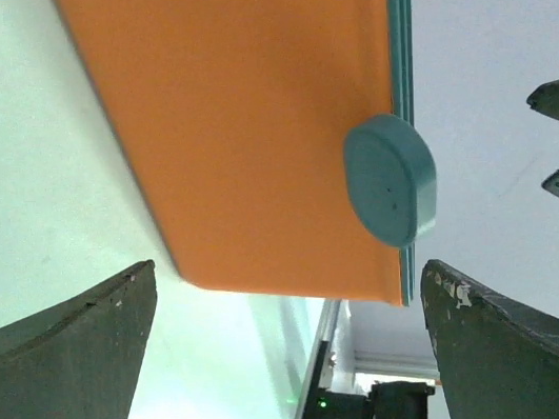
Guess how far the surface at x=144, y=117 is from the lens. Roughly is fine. around 19 cm
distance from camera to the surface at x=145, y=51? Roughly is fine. around 17 cm
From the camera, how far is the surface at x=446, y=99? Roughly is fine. around 62 cm
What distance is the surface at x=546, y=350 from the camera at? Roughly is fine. around 7 cm
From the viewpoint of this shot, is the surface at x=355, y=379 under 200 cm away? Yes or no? yes
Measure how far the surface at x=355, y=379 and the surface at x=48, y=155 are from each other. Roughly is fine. around 88 cm
